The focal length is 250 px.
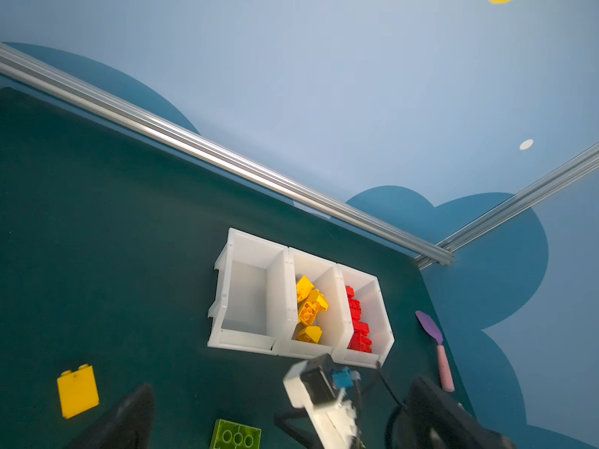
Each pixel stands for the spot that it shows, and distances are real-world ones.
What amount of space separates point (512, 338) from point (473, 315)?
99 millimetres

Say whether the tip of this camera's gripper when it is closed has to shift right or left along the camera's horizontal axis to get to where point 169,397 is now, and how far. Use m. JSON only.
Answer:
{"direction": "left", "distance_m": 0.168}

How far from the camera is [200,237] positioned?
1.557 ft

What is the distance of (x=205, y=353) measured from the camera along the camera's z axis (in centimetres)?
36.4

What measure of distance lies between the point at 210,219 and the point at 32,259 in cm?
27.4

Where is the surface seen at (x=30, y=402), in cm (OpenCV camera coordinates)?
(-29.7, 18.1, 23.5)

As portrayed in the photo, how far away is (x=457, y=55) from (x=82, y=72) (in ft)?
2.162

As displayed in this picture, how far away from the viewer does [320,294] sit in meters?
0.499

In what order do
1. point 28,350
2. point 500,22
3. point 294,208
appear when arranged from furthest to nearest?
1. point 294,208
2. point 500,22
3. point 28,350

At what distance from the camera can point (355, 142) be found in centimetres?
59.5

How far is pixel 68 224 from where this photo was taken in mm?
355

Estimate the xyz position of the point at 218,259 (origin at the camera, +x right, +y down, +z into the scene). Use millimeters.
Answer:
(-153, 63, 449)

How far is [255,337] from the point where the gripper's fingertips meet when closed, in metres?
0.319

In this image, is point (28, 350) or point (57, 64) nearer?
point (28, 350)

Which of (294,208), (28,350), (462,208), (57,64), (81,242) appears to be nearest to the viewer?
(28,350)

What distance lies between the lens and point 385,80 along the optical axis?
513 millimetres

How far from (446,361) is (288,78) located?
0.720 meters

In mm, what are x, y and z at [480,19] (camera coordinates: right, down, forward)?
(289, -308, 468)

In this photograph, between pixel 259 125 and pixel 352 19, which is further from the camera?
pixel 259 125

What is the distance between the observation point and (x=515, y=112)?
1.930 feet

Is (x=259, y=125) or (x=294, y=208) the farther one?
(x=294, y=208)

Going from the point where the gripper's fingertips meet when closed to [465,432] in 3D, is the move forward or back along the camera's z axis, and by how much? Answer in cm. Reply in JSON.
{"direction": "back", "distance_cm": 2.2}

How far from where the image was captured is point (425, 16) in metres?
0.454

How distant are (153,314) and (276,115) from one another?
16.31 inches

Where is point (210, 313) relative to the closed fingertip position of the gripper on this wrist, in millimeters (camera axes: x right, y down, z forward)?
(-137, 78, 300)

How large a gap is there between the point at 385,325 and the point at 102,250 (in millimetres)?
530

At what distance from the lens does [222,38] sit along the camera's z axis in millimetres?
432
